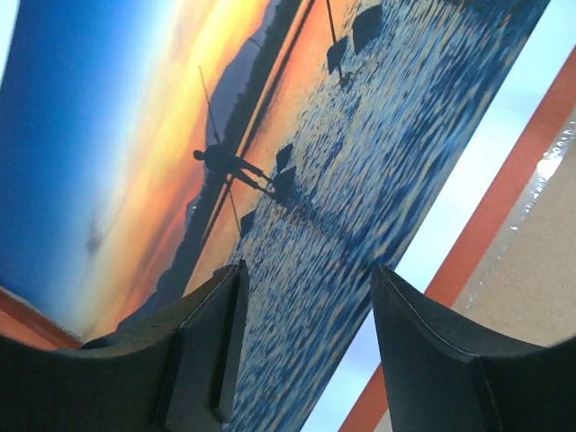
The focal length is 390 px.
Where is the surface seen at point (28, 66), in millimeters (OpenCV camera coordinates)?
(-157, -91, 246)

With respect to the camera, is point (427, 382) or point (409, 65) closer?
point (427, 382)

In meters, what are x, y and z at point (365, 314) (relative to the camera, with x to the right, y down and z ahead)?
(0.039, 0.050, 0.192)

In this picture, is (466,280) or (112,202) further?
(112,202)

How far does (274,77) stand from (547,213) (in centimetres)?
14.3

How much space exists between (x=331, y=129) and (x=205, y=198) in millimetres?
81

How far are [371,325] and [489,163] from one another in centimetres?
9.4

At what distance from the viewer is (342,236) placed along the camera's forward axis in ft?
0.632

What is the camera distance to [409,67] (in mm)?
166

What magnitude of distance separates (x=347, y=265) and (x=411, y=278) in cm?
3.2

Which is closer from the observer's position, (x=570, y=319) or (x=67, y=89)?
(x=570, y=319)

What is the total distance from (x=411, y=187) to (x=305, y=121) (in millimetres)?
60

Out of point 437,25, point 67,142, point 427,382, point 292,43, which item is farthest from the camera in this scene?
point 67,142

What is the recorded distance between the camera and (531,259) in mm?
171

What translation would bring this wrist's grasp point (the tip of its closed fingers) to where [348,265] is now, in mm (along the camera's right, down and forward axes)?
(22, 4, 45)

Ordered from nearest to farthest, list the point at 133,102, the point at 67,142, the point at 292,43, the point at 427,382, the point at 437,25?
the point at 427,382, the point at 437,25, the point at 292,43, the point at 133,102, the point at 67,142

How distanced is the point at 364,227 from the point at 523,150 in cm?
7.7

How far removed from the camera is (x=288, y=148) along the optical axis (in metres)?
0.195

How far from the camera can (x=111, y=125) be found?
23.3 cm

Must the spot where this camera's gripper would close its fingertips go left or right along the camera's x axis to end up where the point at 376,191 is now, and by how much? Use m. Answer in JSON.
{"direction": "right", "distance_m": 0.034}

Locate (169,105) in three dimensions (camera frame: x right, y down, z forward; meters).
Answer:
(-0.064, -0.060, 0.217)

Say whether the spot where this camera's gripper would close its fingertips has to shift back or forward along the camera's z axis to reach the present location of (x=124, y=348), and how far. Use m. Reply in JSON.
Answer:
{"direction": "back", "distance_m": 0.081}

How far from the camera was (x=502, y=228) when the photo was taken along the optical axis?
17.3cm

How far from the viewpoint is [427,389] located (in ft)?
0.245

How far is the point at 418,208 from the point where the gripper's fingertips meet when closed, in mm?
65

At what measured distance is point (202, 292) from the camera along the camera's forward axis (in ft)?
0.363

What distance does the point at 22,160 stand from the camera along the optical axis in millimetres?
260
